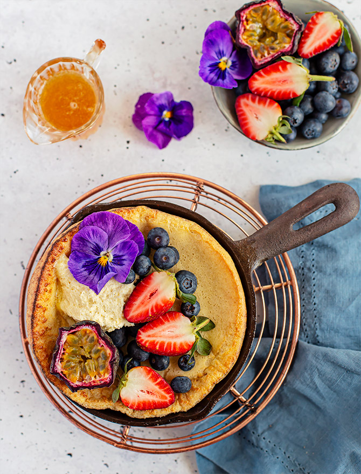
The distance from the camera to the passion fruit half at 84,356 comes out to 369 mm.
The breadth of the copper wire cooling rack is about 201 mm.
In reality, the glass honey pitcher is 60 mm wide.
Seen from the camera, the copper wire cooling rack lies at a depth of 453 mm.
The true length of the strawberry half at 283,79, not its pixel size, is 67 mm.
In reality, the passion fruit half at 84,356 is 42 mm wide.
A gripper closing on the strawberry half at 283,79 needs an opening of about 29 mm.
